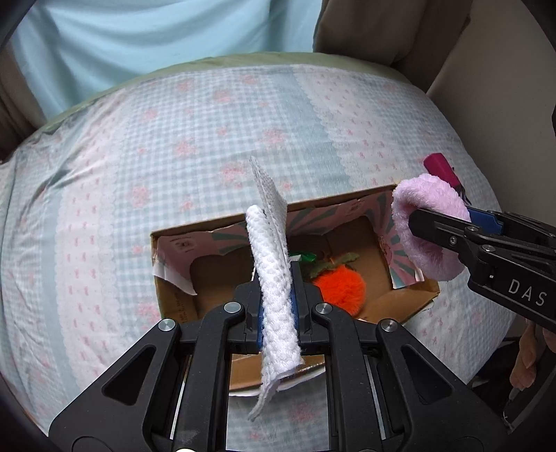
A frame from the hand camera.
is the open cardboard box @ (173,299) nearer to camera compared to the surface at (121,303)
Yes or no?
Yes
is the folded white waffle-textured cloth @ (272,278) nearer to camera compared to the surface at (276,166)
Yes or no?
Yes
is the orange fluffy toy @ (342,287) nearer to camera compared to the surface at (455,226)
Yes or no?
No
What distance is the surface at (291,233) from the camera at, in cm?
Somewhere near 29.8 cm.
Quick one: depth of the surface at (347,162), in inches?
That's 15.4 in.
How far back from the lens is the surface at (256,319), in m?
Somewhere near 0.075 m.
